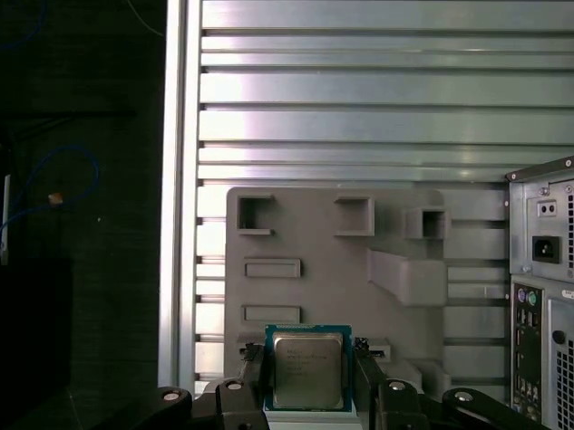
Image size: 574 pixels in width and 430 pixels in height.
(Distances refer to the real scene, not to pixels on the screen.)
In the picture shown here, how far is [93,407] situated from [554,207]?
1413 millimetres

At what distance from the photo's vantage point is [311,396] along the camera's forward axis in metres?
0.145

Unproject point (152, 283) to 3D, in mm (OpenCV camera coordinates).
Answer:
(-456, 235, 1214)

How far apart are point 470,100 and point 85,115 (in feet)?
3.792

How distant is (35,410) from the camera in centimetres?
119.7

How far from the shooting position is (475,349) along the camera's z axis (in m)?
0.358

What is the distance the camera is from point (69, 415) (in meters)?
1.193

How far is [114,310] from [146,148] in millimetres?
563

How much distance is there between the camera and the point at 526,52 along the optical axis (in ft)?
1.217

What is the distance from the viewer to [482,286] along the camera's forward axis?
36.1cm

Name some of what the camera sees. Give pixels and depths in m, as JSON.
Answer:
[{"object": "cpu", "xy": [307, 370], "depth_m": 0.146}, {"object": "grey fixture plate", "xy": [324, 238], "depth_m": 0.359}]

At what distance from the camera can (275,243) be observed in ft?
1.183

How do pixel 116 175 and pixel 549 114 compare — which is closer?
pixel 549 114

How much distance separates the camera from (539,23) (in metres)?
0.371

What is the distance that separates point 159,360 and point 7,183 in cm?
95.1

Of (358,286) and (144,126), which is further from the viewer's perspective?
(144,126)

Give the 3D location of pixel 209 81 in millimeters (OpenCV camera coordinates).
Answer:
(-82, -140, 378)

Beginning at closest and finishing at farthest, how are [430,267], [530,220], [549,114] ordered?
[430,267]
[530,220]
[549,114]
